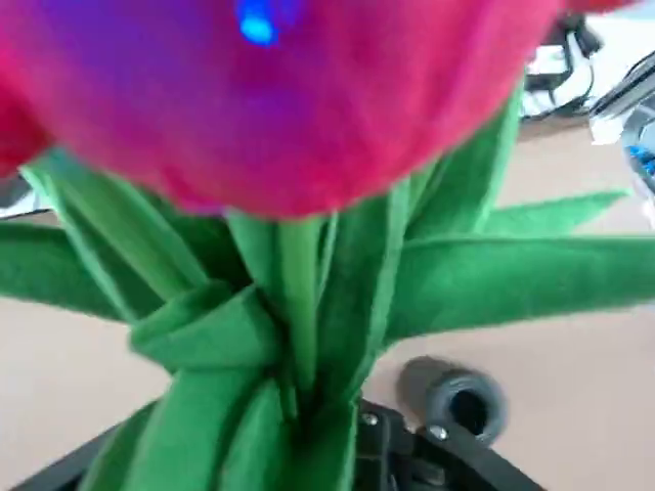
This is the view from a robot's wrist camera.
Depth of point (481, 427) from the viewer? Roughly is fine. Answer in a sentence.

From the lens, point (481, 427) is about 45 centimetres away.

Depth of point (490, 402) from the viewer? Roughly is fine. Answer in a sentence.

From the lens, point (490, 402) is about 45 centimetres away.

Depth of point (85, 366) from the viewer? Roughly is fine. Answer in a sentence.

From the lens, point (85, 366) is about 63 centimetres away.

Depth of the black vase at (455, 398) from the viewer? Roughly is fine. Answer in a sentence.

From the lens, the black vase at (455, 398) is about 47 centimetres away.

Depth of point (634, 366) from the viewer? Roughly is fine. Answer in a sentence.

From the lens, point (634, 366) is about 65 centimetres away.

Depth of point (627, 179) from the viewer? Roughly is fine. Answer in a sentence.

From the lens, point (627, 179) is about 72 centimetres away.

